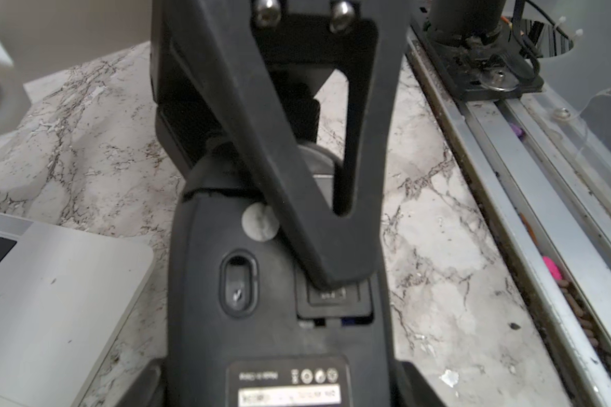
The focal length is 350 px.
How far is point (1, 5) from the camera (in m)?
0.087
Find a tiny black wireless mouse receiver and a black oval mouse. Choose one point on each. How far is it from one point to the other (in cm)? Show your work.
Tiny black wireless mouse receiver: pixel (329, 298), depth ≈ 7.9 cm
Black oval mouse: pixel (259, 348), depth ≈ 7.2 cm
Difference across the image ≈ 1.7 cm
Depth difference = 7.9 - 7.2 = 0.7 cm
Straight-line distance = √(difference across the image² + depth difference²) = √(1.7² + 0.7²) = 1.8 cm
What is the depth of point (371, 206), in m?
0.082
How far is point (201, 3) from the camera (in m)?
0.068
